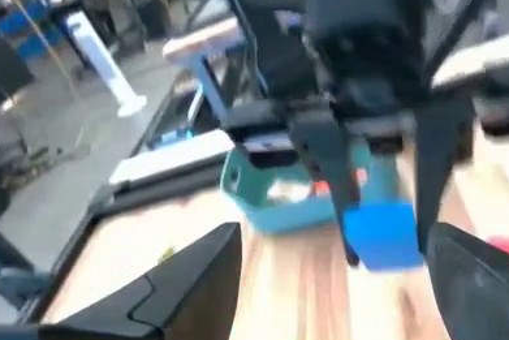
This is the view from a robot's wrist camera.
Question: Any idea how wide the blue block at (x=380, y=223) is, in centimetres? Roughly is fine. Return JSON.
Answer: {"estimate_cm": 3}

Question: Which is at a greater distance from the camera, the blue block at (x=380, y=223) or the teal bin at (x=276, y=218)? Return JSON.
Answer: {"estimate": "teal bin"}

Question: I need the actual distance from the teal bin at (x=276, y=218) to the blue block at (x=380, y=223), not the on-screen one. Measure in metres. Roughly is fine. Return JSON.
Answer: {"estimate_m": 0.30}

